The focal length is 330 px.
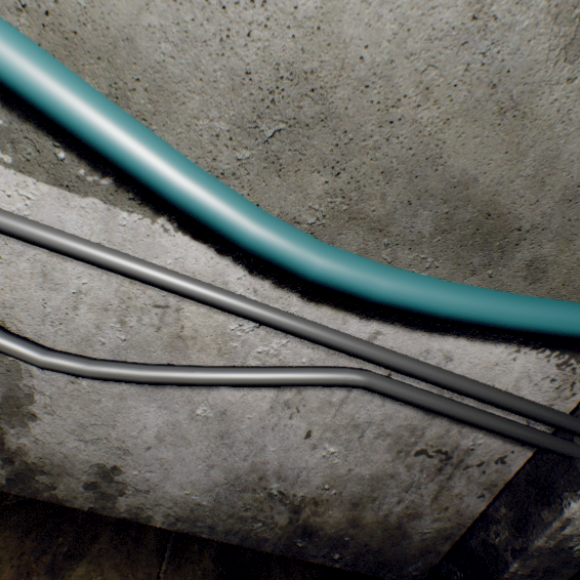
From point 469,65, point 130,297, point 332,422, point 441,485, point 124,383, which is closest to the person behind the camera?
point 469,65

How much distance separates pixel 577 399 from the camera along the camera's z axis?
4.20 feet

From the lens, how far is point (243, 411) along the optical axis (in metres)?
1.21

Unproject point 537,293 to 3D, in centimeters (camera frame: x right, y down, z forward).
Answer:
(81, 1, 111)

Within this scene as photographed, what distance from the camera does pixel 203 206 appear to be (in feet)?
2.60

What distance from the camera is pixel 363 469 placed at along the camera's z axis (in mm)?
1340

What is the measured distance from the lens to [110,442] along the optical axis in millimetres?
1214

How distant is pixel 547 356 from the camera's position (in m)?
1.20

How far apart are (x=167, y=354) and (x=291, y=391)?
0.46 m

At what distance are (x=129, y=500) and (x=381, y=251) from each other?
55.7 inches

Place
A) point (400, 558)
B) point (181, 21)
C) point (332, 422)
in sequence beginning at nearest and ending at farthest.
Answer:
point (181, 21) → point (332, 422) → point (400, 558)

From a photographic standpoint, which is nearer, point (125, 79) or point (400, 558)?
point (125, 79)

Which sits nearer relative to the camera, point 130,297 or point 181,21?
point 181,21

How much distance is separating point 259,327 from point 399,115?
0.73 metres

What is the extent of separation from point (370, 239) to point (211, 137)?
53cm

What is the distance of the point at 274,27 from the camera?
0.81 metres

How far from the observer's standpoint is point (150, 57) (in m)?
0.82

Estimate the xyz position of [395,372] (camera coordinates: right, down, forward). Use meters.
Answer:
(0.38, 0.30, 1.19)

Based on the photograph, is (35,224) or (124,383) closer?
(35,224)

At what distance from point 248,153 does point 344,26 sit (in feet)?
1.19

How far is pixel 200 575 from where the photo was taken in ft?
4.17

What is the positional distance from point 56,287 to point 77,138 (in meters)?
0.49

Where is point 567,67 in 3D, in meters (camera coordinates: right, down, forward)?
(0.68, -0.55, 0.86)
